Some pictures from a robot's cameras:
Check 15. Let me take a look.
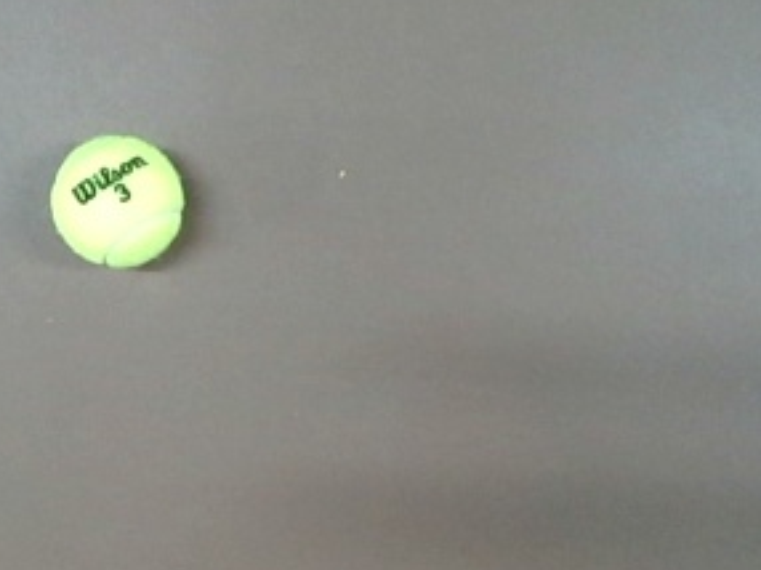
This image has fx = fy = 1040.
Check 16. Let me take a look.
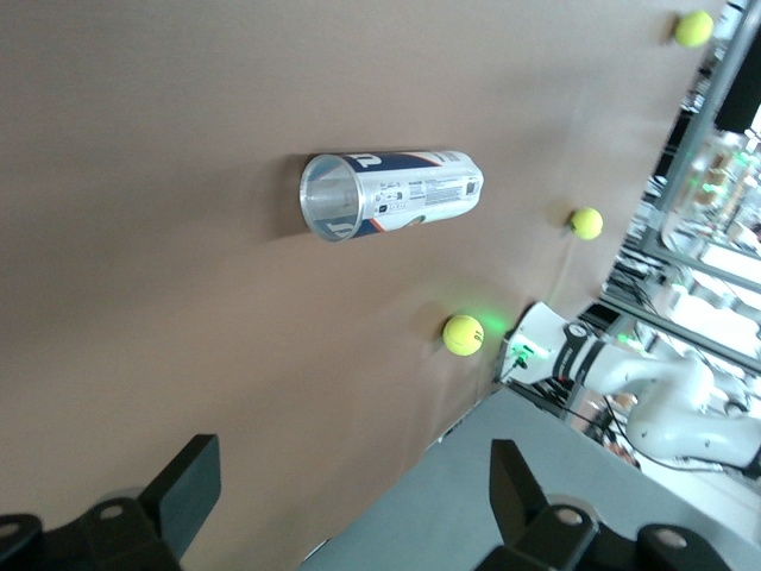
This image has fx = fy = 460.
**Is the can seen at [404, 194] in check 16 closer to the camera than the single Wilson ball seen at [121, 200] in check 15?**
Yes.

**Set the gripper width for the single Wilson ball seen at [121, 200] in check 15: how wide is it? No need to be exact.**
7 cm.

